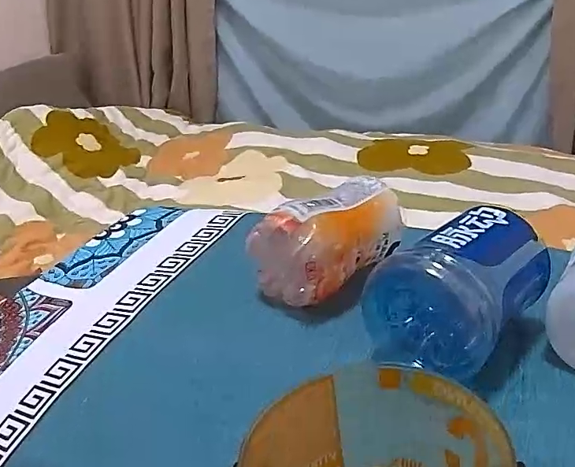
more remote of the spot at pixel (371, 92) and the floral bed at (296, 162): the spot at pixel (371, 92)
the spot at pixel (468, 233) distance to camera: 223 mm
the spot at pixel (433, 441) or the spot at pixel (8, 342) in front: the spot at pixel (433, 441)
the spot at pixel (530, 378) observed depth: 213 mm
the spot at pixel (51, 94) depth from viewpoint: 1487 mm
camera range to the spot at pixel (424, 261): 208 mm
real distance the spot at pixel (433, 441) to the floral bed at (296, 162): 1009 mm
